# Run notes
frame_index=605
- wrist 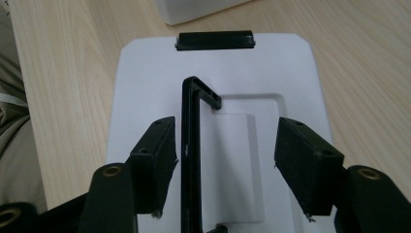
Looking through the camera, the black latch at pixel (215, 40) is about 187mm away.
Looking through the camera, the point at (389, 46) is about 219mm away.
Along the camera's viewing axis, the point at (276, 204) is 150mm out.
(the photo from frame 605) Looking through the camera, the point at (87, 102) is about 206mm away.
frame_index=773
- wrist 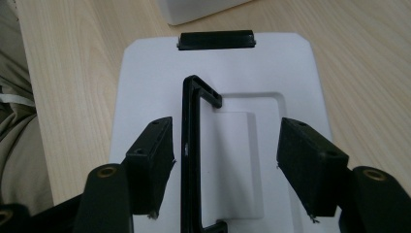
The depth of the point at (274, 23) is 231mm.
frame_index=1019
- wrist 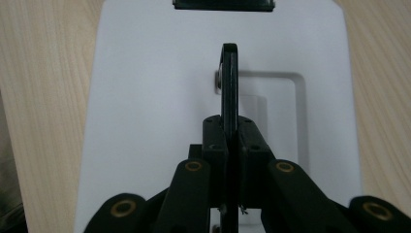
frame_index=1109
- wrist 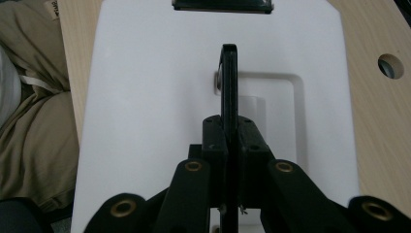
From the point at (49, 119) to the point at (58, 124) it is 21mm.
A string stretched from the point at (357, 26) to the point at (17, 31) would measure 637mm.
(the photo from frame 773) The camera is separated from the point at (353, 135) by 192mm.
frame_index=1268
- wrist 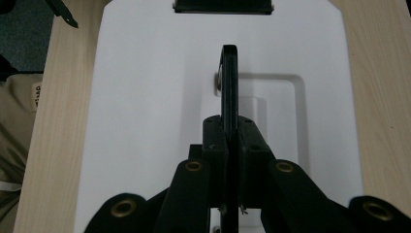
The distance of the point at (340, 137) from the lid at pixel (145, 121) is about 119mm.
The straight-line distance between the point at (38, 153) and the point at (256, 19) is 304mm.
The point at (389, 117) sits 323mm from the camera.
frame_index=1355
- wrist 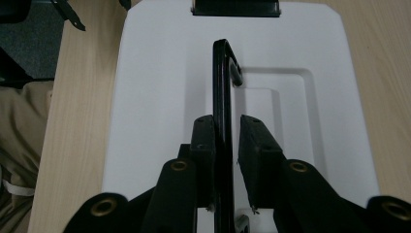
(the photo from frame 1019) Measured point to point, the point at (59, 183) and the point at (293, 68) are 200mm apart.
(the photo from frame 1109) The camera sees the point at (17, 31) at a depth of 395mm.
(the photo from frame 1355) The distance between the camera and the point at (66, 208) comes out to 259mm.
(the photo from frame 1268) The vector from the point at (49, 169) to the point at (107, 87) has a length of 212mm.
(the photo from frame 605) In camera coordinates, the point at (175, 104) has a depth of 172mm.
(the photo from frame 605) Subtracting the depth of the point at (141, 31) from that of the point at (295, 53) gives -45mm.
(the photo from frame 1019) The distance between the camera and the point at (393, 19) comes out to 179mm.
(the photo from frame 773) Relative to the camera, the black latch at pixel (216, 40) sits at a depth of 191mm.
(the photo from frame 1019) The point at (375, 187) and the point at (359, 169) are 19mm apart.
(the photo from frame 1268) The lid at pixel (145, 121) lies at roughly 126mm from the camera.
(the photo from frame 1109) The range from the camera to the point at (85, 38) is 323mm.
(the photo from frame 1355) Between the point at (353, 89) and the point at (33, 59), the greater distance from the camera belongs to the point at (33, 59).
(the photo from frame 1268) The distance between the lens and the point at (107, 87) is 130mm.
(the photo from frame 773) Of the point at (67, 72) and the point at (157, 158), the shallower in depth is the point at (157, 158).
